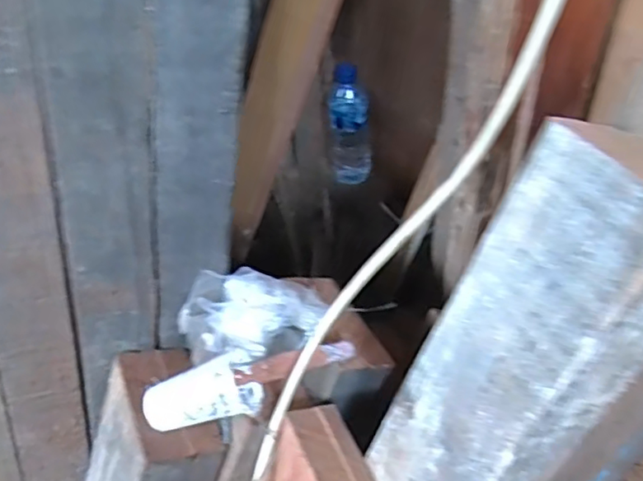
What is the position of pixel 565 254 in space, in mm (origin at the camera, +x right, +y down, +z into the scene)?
(148, 8, 364)

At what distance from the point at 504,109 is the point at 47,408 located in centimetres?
59.4

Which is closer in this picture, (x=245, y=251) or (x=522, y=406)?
(x=522, y=406)

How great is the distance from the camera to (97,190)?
526 millimetres

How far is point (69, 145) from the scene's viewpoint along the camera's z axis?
1.613 feet

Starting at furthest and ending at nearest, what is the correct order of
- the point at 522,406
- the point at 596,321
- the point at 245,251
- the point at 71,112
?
the point at 245,251
the point at 71,112
the point at 522,406
the point at 596,321

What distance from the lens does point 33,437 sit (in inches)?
28.20

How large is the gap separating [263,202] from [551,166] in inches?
21.68

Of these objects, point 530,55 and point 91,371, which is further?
point 91,371

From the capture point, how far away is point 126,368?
0.64 metres

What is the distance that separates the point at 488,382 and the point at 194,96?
32.3 centimetres

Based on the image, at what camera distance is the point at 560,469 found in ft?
1.50

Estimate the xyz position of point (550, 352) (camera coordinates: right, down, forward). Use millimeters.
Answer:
(141, 70, 372)

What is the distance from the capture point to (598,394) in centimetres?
39.1

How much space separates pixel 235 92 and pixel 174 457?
34.1 centimetres

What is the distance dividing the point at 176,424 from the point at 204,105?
11.57 inches

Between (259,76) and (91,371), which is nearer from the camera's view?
(91,371)

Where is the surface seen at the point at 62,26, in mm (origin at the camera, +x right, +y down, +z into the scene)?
(-188, -155, 436)

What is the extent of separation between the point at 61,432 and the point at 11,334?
172 mm

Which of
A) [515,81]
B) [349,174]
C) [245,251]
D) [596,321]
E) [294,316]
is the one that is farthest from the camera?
[349,174]

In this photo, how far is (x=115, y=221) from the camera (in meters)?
0.55

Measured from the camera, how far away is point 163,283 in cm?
61.8

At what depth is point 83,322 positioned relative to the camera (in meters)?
0.62
